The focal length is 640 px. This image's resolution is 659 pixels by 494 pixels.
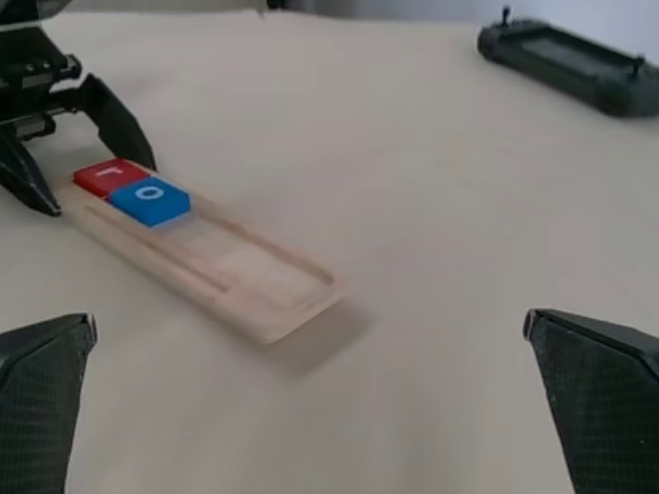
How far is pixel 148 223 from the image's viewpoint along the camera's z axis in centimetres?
33.3

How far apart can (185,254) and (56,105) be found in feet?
0.445

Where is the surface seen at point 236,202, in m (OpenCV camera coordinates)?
(-0.056, -0.026, 0.382)

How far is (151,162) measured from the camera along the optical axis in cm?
38.2

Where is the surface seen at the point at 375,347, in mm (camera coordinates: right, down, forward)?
(20, 45, 282)

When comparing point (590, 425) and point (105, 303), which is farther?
point (105, 303)

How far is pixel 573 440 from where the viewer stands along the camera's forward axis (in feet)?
0.297

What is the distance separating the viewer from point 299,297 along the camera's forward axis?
293 millimetres

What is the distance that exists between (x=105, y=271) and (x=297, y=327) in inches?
4.10

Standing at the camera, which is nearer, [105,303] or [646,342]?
[646,342]

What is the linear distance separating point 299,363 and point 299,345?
0.037ft

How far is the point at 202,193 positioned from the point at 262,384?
17.0cm

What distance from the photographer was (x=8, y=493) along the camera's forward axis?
0.066m

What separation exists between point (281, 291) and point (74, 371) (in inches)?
8.03

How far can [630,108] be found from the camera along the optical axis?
23.82 inches

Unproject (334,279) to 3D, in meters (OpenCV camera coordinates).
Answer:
(0.002, 0.016, 0.303)

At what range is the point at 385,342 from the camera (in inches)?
11.23

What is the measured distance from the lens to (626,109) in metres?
0.608

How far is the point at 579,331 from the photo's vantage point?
9.1 cm
